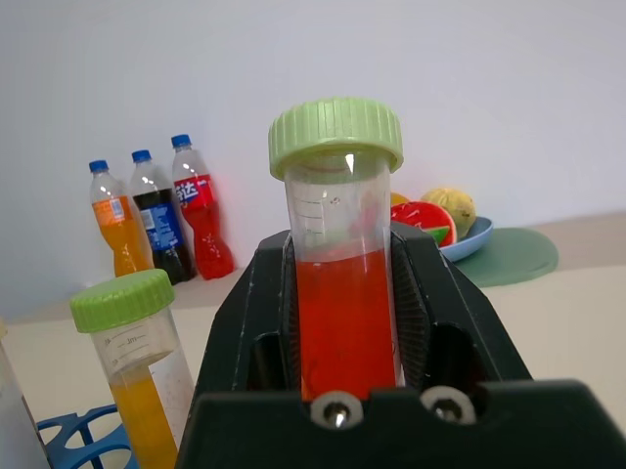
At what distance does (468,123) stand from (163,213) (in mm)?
514

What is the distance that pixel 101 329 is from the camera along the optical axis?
0.443 feet

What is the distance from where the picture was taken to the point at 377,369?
89mm

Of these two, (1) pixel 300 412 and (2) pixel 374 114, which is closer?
(1) pixel 300 412

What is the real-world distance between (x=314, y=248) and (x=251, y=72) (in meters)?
0.603

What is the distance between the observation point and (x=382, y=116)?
0.081 m

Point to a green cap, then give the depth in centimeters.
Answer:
[335,132], 7.6 centimeters

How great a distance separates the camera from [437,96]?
21.49 inches

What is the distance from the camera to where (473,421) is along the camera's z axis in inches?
2.16

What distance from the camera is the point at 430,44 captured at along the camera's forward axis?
0.532 metres

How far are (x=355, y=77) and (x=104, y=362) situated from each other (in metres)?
0.535

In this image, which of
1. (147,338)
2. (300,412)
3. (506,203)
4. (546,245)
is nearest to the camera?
(300,412)

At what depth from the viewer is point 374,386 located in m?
0.090

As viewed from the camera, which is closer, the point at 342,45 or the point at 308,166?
the point at 308,166

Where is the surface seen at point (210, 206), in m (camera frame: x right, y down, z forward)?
(-0.170, -0.046, 0.666)

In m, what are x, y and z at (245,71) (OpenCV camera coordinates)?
(-0.104, -0.261, 0.624)

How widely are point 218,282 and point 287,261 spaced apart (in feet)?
1.941

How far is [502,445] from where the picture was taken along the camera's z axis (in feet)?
0.164
